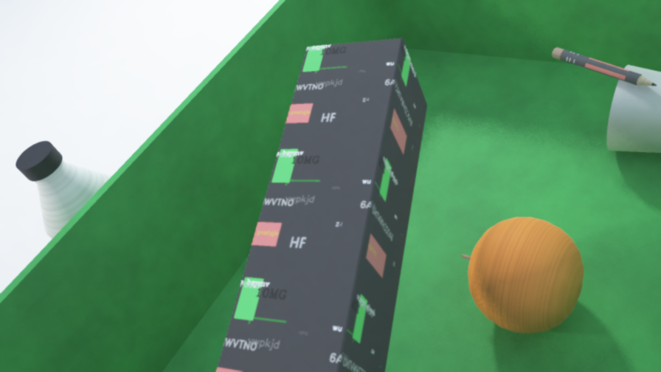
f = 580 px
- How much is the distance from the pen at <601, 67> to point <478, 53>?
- 20.3 cm
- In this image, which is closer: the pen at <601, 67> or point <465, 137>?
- the pen at <601, 67>
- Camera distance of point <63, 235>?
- 40.2 cm
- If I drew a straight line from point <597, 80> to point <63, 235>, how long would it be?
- 50.1 cm
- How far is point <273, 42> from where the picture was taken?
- 53.0 cm
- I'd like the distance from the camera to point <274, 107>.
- 54.9 cm
